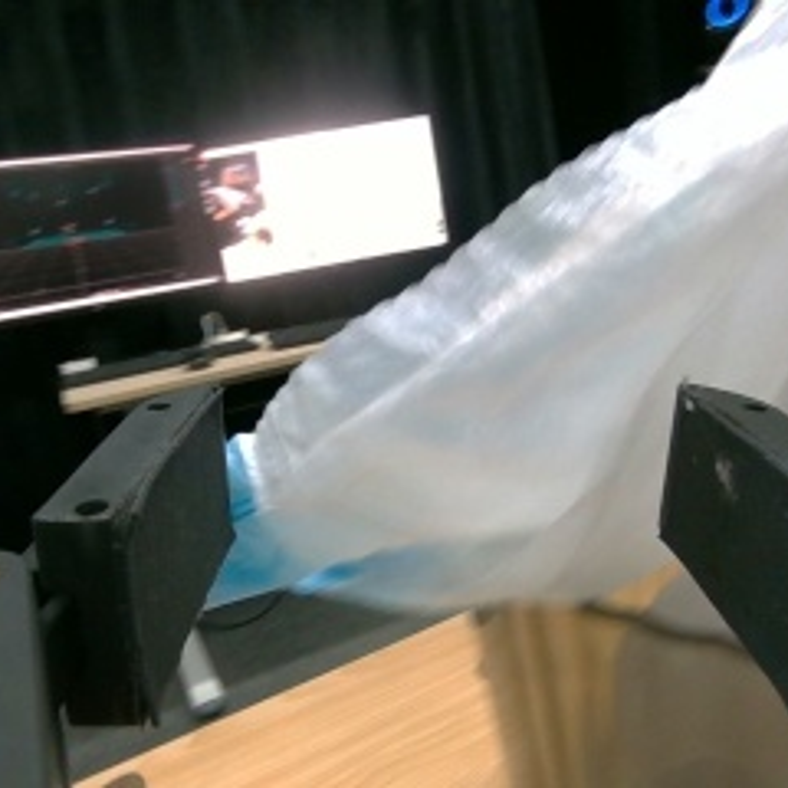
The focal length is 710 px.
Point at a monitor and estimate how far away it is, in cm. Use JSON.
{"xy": [70, 234], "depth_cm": 161.3}
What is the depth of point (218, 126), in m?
1.934
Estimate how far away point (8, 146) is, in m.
1.741
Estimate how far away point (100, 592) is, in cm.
7.1
